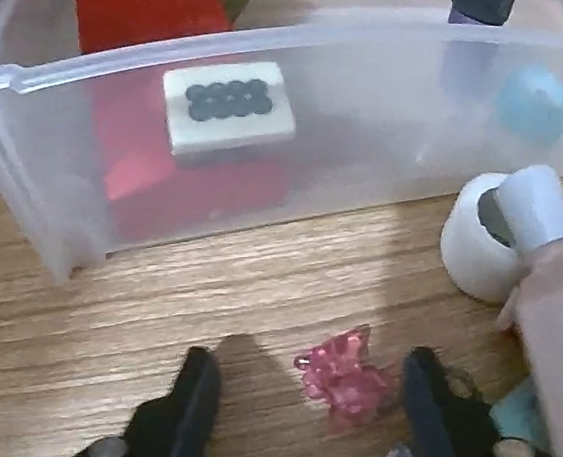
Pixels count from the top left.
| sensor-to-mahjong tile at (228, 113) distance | 112 millimeters |
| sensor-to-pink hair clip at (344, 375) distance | 130 millimeters |
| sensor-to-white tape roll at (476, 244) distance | 131 millimeters |
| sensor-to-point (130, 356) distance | 130 millimeters |
